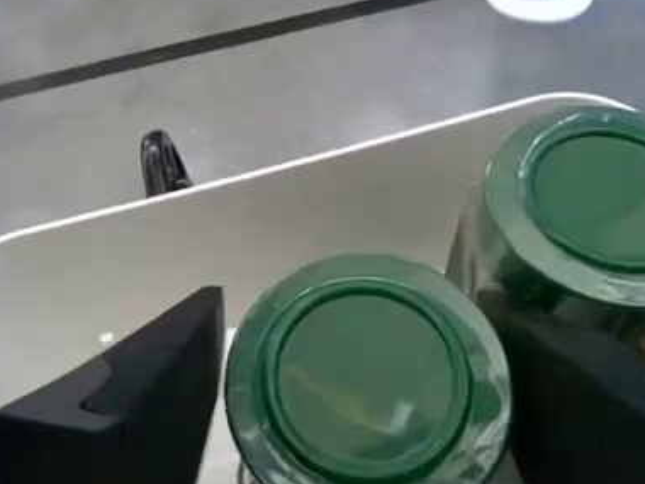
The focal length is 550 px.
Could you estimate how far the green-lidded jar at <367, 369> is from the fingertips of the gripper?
0.031 metres
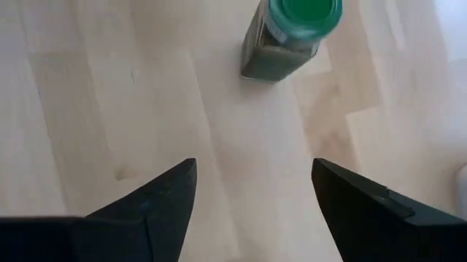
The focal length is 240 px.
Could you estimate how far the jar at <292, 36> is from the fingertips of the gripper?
0.081 metres
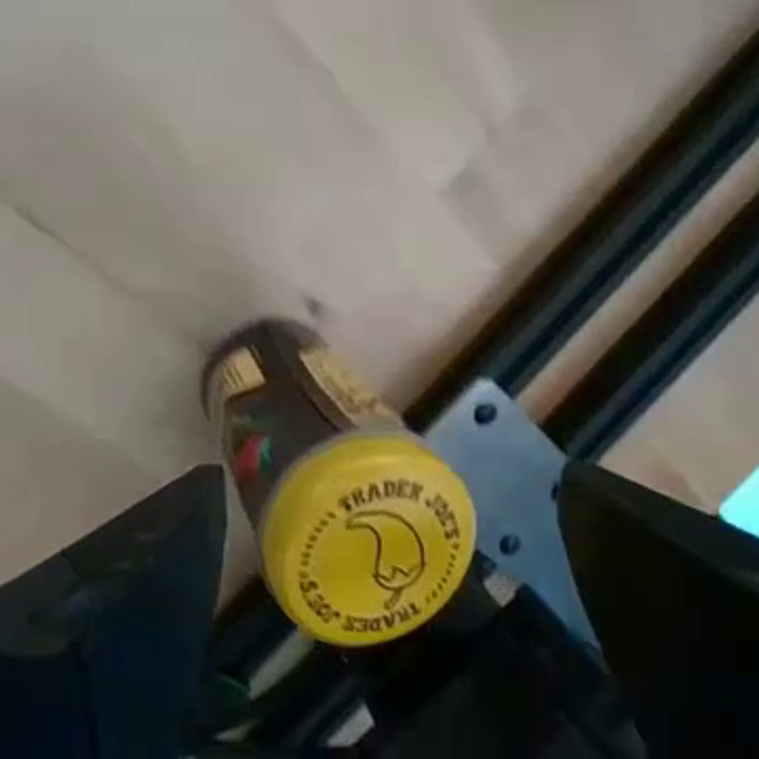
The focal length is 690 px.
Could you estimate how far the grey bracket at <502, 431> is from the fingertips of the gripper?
0.160 metres
